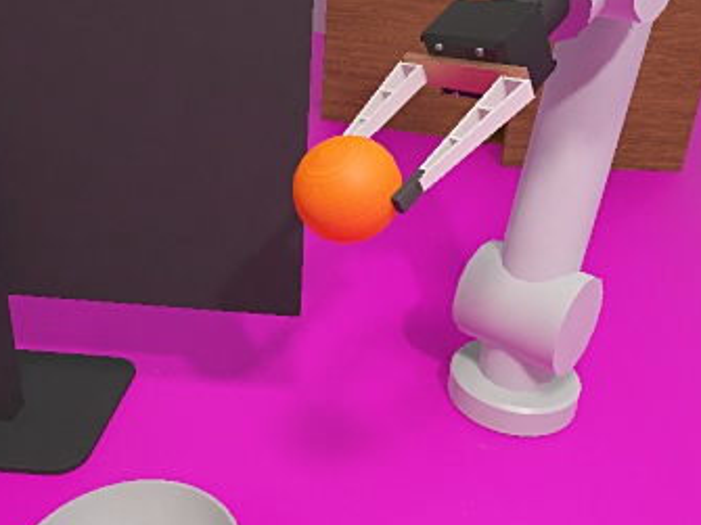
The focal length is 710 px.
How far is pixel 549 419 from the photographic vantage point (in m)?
0.692

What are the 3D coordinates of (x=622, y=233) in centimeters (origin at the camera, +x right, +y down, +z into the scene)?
(46.7, -5.1, 119.0)

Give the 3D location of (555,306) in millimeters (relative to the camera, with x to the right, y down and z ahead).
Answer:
(189, 40, 643)

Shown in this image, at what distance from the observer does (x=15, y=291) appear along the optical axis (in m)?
0.637

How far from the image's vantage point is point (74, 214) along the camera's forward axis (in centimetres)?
60.0

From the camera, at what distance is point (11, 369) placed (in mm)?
658

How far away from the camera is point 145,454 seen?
0.652 metres

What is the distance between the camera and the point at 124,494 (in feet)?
1.837

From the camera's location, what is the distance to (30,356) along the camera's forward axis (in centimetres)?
75.9

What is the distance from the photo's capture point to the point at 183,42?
20.95 inches

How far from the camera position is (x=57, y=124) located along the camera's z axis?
0.566 m
